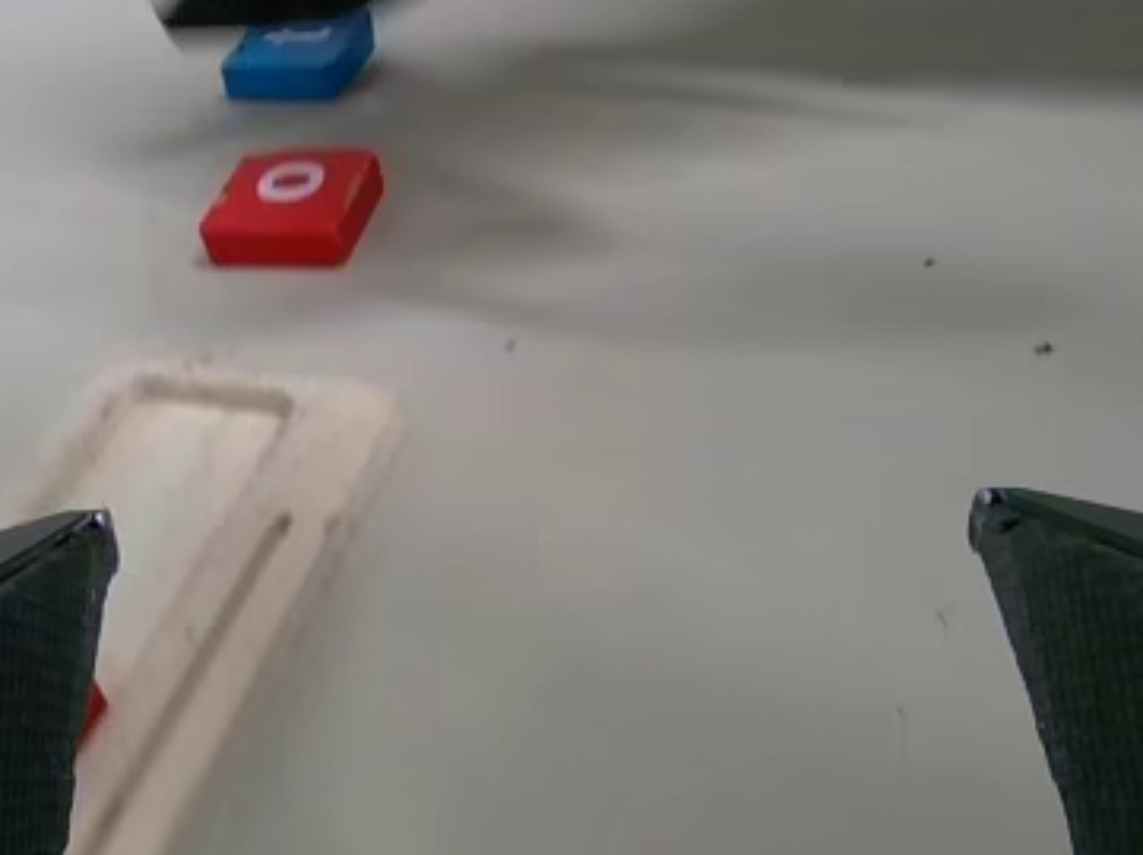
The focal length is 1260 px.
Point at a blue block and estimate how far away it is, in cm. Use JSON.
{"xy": [292, 58], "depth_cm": 28.6}
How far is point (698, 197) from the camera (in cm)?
23.7
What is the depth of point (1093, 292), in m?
0.198
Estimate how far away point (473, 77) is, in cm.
28.7
